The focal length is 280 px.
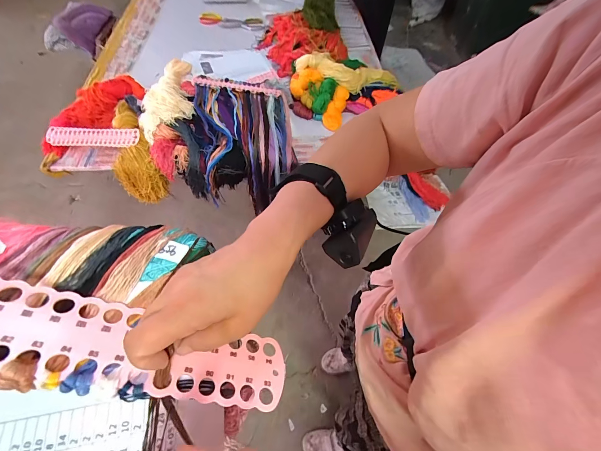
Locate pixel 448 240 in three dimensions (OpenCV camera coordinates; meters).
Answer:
(0.122, 0.012, 0.235)

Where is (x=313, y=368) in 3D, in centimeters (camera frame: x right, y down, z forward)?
(5.2, 57.7, 114.4)

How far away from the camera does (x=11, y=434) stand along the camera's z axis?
180 millimetres

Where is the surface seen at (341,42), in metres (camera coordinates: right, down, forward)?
(0.178, -0.790, 1.225)

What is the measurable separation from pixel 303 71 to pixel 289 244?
0.914 meters

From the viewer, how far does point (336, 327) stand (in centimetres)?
123.5

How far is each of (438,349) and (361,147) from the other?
193 mm

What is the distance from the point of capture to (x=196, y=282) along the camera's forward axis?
0.185m

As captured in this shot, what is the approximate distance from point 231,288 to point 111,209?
1.648 metres

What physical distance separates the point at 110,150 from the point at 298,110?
61.4 centimetres

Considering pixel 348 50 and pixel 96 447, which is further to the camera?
pixel 348 50

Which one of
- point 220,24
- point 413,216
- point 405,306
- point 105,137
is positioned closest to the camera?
point 405,306

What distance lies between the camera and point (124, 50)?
1.080 meters

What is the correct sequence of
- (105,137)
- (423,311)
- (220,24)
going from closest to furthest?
1. (423,311)
2. (105,137)
3. (220,24)

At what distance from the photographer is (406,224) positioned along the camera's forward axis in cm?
157.8

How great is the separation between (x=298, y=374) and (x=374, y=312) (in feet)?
2.789

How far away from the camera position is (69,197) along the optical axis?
140.9 centimetres

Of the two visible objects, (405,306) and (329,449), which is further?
(329,449)

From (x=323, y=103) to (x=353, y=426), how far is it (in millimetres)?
921

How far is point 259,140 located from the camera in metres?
0.877

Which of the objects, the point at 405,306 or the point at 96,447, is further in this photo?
the point at 405,306

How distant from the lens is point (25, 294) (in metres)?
0.193

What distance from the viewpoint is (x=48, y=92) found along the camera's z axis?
188.4 centimetres
